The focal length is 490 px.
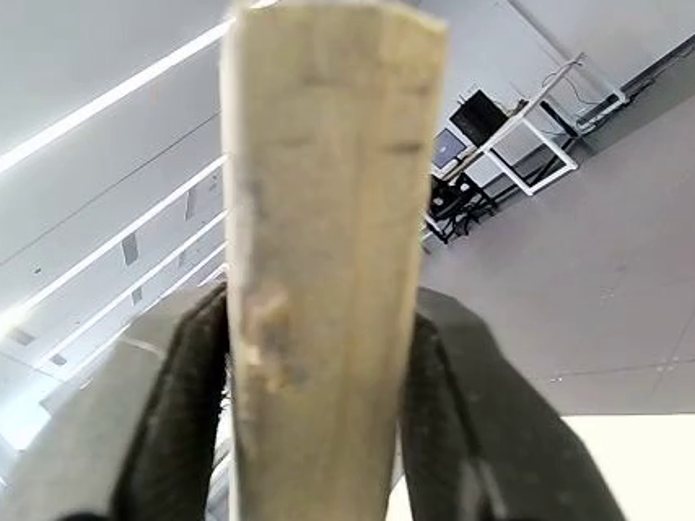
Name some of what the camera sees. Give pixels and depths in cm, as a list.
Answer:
- wooden bar (331, 253): 6.7 cm

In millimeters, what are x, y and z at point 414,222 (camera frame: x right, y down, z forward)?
(9, -5, 69)

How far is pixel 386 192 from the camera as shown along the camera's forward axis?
0.067 meters

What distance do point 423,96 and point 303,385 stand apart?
0.043 meters

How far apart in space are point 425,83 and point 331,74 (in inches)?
0.50

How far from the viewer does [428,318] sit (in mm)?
80

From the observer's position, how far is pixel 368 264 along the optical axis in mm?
68

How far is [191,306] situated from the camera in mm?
79

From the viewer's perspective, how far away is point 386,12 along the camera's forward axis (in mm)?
61

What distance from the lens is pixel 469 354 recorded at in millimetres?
73

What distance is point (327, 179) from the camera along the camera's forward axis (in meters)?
0.065

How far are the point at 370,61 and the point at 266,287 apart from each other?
32 millimetres

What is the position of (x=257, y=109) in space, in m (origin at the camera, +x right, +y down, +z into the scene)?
(-0.011, -0.019, 0.062)

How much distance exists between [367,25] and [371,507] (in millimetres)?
73

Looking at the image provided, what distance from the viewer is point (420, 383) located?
7.8 cm
